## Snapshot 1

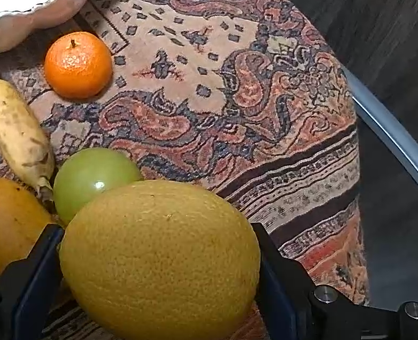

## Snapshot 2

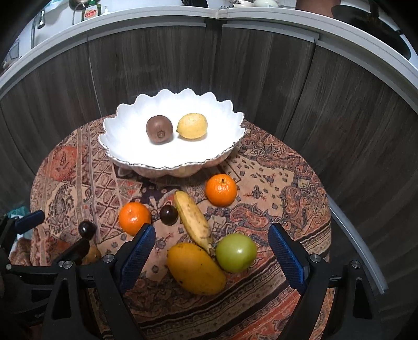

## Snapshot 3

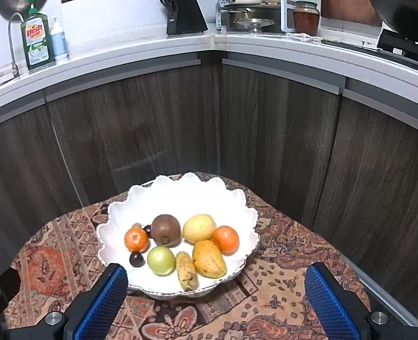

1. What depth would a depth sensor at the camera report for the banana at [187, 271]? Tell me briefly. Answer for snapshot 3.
Close to 36.3 cm.
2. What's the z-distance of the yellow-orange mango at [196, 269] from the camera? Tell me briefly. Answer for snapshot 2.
It's roughly 15.2 cm from the lens.
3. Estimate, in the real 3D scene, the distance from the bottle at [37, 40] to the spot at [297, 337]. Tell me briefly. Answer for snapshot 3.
About 114.2 cm.
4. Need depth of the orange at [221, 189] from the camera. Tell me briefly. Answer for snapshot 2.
Maybe 22.6 cm.
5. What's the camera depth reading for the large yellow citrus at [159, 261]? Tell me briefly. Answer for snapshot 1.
7.9 cm or so.
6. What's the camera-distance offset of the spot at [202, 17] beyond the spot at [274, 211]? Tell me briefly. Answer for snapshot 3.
By about 47.9 cm.
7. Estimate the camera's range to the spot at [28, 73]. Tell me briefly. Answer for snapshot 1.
The depth is 20.9 cm.
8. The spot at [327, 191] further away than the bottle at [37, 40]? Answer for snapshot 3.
no
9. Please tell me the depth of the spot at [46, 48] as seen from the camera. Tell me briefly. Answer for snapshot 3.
That's 73.2 cm.
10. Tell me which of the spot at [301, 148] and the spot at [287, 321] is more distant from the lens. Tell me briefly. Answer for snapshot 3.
The spot at [301, 148] sits farther back.
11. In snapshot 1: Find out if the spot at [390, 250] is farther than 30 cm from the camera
yes
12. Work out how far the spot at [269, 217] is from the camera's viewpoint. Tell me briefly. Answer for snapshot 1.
Its depth is about 19.7 cm.
